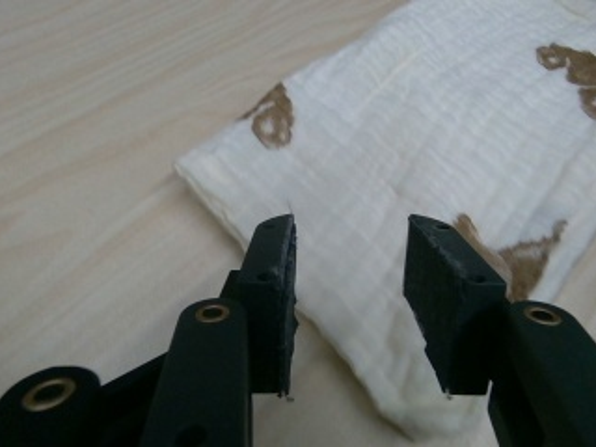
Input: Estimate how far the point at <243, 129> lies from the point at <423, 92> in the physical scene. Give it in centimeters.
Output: They're about 10.1 cm apart.
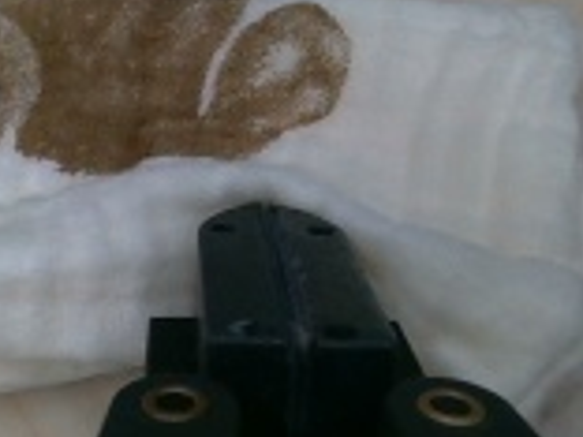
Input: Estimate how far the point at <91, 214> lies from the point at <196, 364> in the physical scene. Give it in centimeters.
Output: They're about 2.4 cm apart.
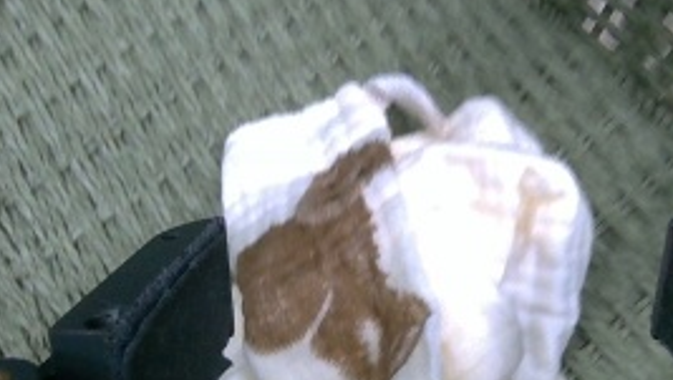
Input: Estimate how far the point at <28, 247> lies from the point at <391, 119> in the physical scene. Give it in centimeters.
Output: They're about 12.8 cm apart.
